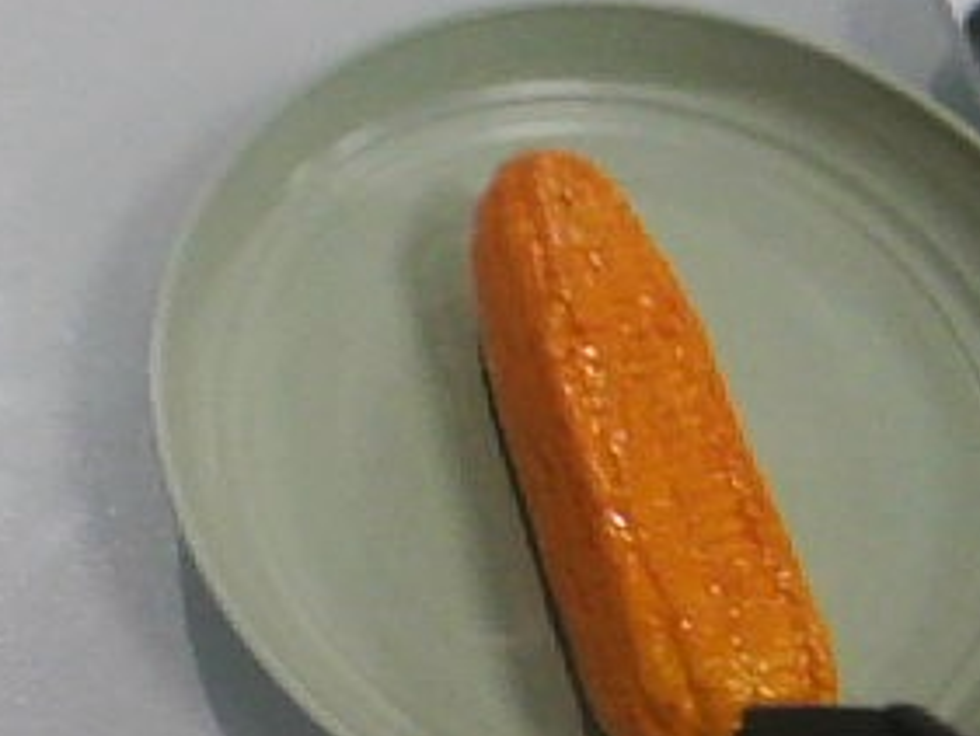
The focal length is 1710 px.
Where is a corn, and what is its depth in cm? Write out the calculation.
Pixel: (685, 608)
Opposite edges: (528, 513), (741, 426)
Size in the image = √((741 − 528)² + (513 − 426)²) = 230 px
Real size ≈ 4.2 cm
Depth = focal length × real size ÷ size in the image = 1710 × 4.2 ÷ 230 = 31.2 cm
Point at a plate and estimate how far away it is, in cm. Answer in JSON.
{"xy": [932, 371], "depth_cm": 36.2}
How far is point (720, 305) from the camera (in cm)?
36.8
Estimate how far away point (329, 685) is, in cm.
30.4
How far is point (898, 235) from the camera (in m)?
0.375
